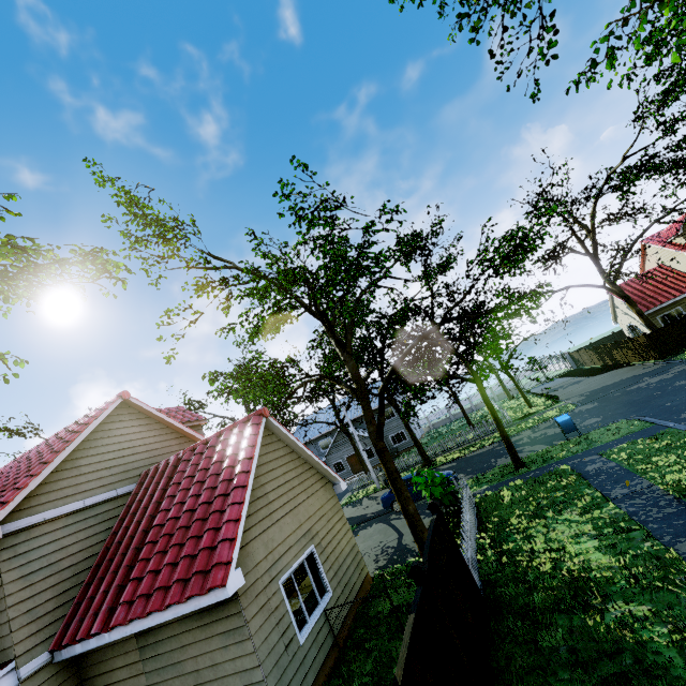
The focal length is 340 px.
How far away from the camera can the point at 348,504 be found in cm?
2833

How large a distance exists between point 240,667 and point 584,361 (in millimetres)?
47721

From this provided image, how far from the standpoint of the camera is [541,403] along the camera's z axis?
31.0 meters

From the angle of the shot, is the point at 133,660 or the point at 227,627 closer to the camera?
the point at 227,627

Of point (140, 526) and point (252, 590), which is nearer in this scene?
point (252, 590)

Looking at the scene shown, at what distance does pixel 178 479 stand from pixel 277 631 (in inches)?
195

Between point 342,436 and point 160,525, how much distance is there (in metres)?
32.5

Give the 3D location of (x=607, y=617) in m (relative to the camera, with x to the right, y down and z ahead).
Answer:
(4.78, 4.98, 6.21)

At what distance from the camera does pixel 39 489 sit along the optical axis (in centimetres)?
916

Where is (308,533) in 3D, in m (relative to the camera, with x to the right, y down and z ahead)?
(-1.02, 5.58, 10.05)

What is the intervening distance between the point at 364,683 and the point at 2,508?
9.21 meters

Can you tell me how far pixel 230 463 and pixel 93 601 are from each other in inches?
172

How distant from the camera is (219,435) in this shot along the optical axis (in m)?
10.9

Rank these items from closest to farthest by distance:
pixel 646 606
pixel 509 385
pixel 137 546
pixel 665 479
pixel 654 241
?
pixel 646 606
pixel 137 546
pixel 665 479
pixel 654 241
pixel 509 385

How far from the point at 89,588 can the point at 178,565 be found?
3312mm

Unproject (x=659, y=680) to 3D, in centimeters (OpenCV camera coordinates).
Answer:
(448, 476, 485)

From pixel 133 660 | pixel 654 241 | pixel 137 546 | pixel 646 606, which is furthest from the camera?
pixel 654 241

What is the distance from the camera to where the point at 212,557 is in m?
7.23

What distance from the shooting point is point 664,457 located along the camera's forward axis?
11.3 meters

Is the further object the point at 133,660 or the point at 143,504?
the point at 143,504

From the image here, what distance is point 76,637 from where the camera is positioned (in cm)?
775

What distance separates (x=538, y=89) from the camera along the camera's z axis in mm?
21094

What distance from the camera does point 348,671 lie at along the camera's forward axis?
787 centimetres
